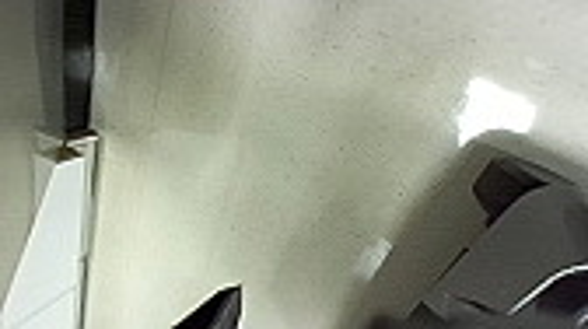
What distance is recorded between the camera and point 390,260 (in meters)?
0.669

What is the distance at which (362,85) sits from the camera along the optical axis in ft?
1.984

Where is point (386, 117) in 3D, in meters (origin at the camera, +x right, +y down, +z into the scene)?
(0.177, -0.089, 0.599)

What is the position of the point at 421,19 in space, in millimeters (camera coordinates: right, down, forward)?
(219, -247, 539)

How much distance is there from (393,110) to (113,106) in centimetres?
67.3

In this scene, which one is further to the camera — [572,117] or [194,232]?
[194,232]

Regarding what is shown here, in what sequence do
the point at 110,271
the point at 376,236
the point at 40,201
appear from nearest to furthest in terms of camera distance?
the point at 376,236
the point at 40,201
the point at 110,271

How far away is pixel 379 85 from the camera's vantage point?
590mm

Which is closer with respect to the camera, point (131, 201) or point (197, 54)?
point (197, 54)

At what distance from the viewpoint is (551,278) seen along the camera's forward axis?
30.4cm

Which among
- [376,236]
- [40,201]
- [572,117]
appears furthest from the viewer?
[40,201]

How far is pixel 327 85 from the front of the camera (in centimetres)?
63.0

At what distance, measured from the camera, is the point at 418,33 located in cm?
54.6

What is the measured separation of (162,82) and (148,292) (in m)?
0.727

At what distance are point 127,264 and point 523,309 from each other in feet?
3.547

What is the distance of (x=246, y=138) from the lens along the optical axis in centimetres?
74.4

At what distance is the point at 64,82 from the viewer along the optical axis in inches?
30.97

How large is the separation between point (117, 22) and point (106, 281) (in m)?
0.784

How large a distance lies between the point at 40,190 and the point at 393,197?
86.3 cm

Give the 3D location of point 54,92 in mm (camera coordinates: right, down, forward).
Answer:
(-582, -174, 769)

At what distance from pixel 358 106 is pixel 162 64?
478mm

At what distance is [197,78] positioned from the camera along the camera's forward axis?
2.463 ft

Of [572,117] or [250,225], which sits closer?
[572,117]
